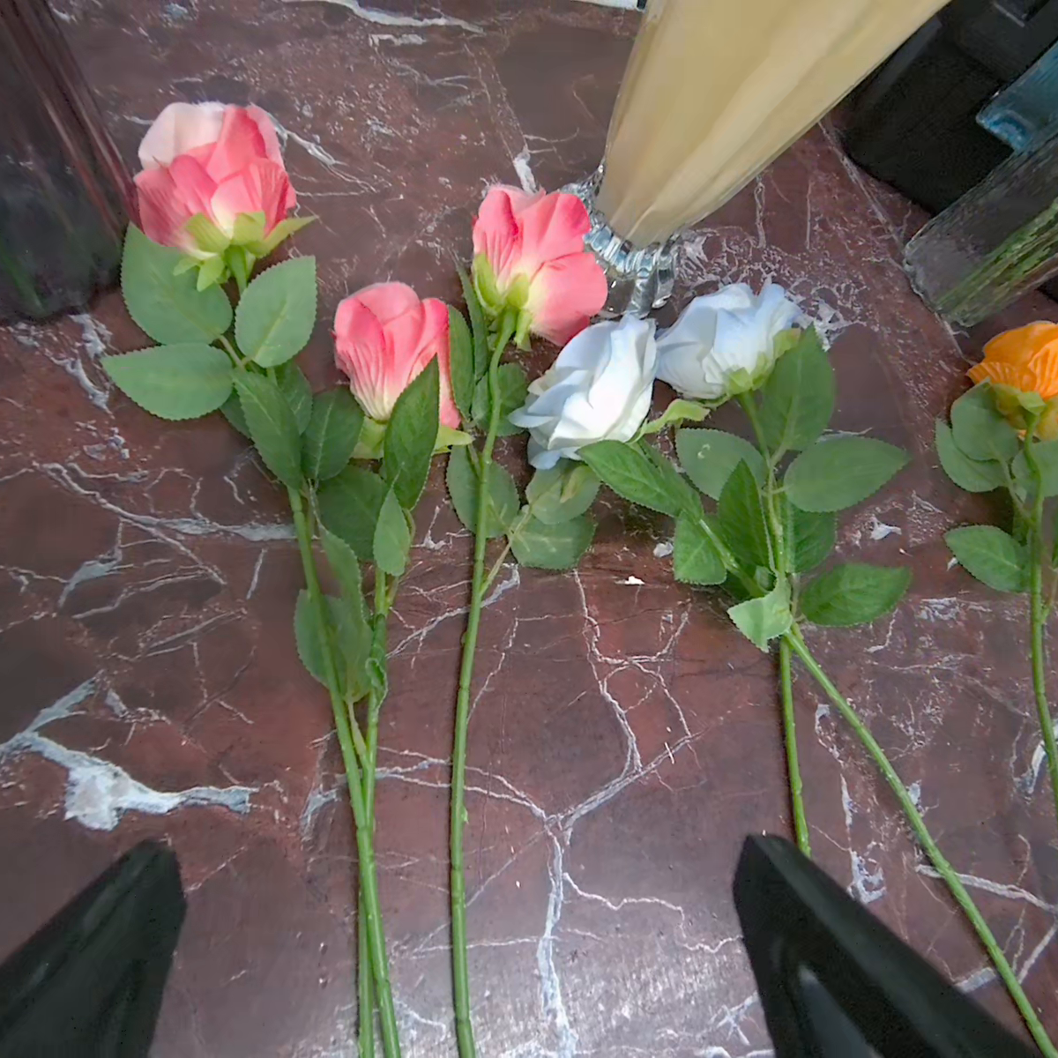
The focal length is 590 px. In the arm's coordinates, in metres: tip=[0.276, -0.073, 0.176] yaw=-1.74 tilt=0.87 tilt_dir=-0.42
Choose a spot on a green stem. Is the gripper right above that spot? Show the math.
Green stem: at (797, 644)
Spot straight below the gripper: (347, 805)
Error right in the picture ≈ 0.228 m
Error up in the picture ≈ 0.068 m
Picture right, in the arm's axes = (cos(yaw), sin(yaw)) = (cos(-1.74), sin(-1.74)) = (-0.168, -0.986)
Picture up, in the arm's axes = (-sin(yaw), cos(yaw)) = (0.986, -0.168)
Move = error right · picture right + error up · picture up = 0.228 · (-0.168, -0.986) + 0.068 · (0.986, -0.168) = (0.029, -0.236) m
Target = tip + move = (0.276, -0.073) + (0.029, -0.236) = (0.305, -0.309) m
Distance to move = √(0.029² + (-0.236)²) = 0.238 m
Lined up (within 0.02 m)? 0.238 ≥ 0.02, so no
